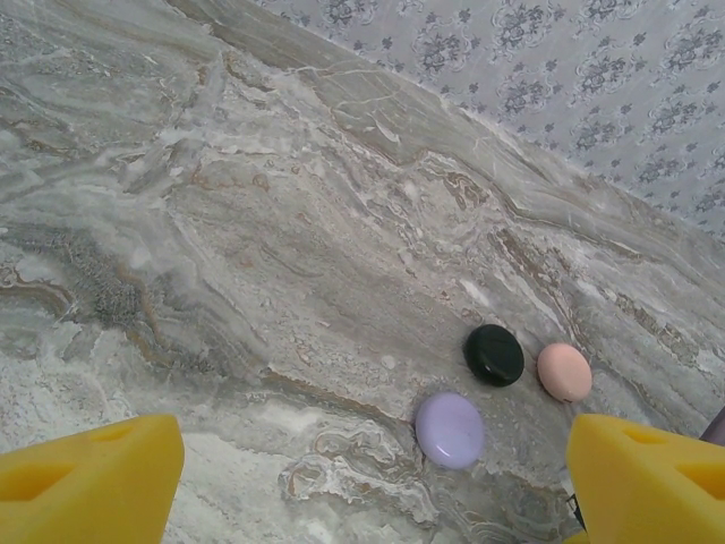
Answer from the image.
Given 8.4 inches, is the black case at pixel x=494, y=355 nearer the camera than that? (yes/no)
No.

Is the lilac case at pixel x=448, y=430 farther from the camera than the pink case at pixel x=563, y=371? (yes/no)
No.

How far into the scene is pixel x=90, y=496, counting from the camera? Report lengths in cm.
Approx. 6.5 centimetres.

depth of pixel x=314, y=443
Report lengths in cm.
Approx. 26.7 centimetres.

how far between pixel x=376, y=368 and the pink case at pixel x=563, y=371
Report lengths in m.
Approx. 0.162 metres.

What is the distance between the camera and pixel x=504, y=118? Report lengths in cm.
Approx. 54.8 centimetres.

